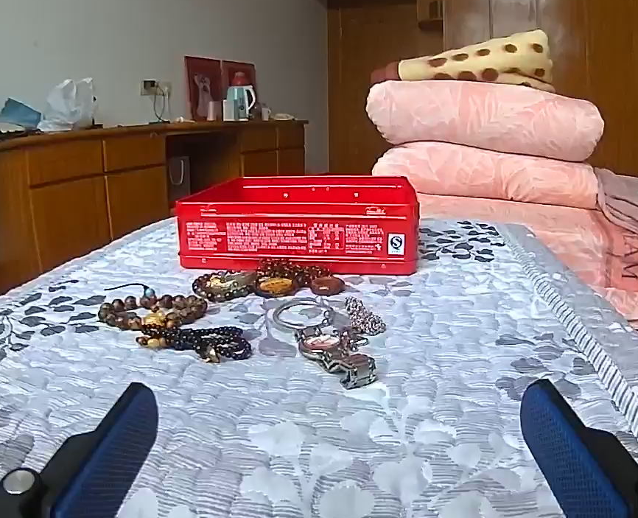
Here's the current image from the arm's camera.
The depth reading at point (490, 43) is 1108 mm.
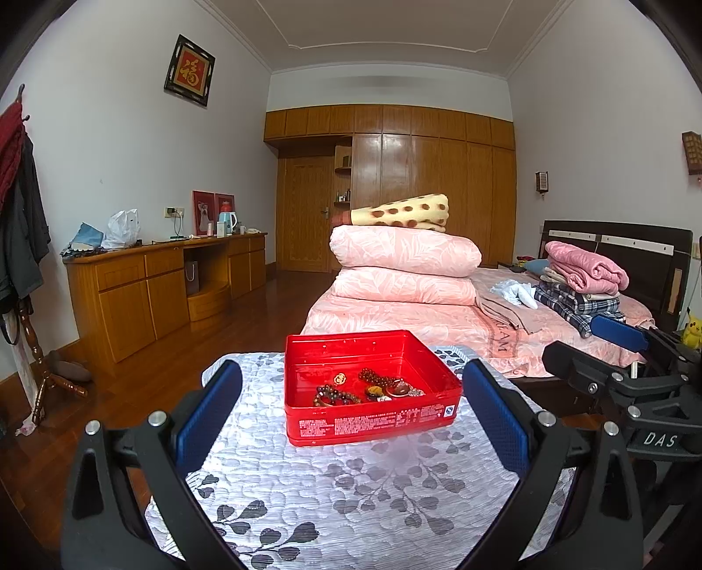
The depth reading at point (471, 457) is 280 mm.
